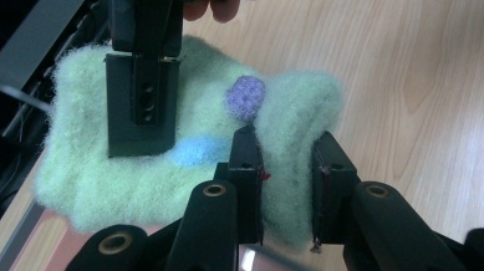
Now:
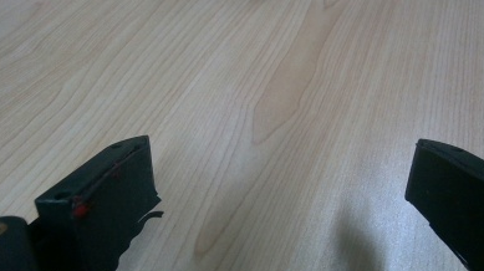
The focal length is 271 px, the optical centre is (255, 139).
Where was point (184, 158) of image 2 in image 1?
[368, 129]
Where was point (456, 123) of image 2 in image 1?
out of view
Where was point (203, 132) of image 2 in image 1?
[374, 111]
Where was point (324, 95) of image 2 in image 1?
[452, 69]
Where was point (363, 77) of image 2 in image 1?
[483, 49]
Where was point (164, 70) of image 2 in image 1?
[331, 76]
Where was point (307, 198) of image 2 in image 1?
[457, 138]
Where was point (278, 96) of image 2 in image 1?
[417, 77]
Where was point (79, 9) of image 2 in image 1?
[251, 46]
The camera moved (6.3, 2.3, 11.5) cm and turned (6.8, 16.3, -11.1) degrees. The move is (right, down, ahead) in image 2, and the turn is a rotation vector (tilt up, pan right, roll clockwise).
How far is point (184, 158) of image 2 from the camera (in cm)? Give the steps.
In image 1: (368, 129)
Lens distortion: small
Without the rotation = (368, 129) rotated by (-6.8, -16.3, 11.1) degrees = (283, 174)
Disparity in x = 283 - 184 = 99 px
Pixels from centre = 283 - 255 = 28 px
Depth = (focal length · move right - pixels from centre · move ahead) / disparity = (271 · 6.3 - 28 · 11.5) / 99 = (1707.3 - 322) / 99 = 1385.3 / 99 = 14.0 cm
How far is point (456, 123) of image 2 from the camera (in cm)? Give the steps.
In image 1: out of view, so can't triangulate
Depth by eye ≈ 14.1 cm
